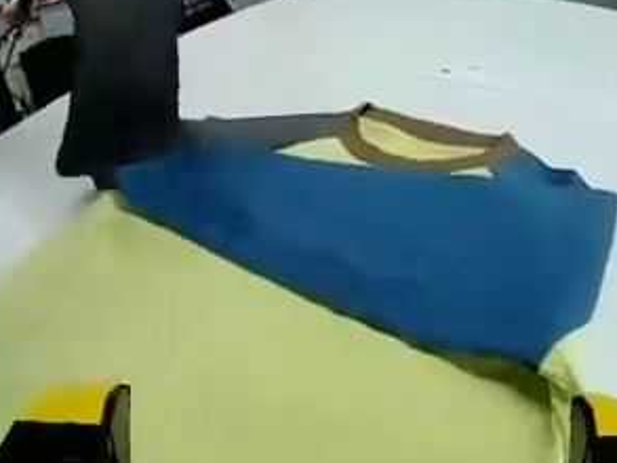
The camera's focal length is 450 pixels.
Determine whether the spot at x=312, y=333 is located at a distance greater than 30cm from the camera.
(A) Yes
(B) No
B

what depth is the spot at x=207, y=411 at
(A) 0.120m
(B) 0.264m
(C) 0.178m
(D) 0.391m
C

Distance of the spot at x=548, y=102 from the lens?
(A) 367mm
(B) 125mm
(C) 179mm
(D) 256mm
A

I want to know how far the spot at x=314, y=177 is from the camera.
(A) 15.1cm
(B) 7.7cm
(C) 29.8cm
C

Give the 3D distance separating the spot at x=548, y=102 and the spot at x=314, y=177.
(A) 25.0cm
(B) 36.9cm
A

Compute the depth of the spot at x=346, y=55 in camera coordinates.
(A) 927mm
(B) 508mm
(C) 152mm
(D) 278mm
B

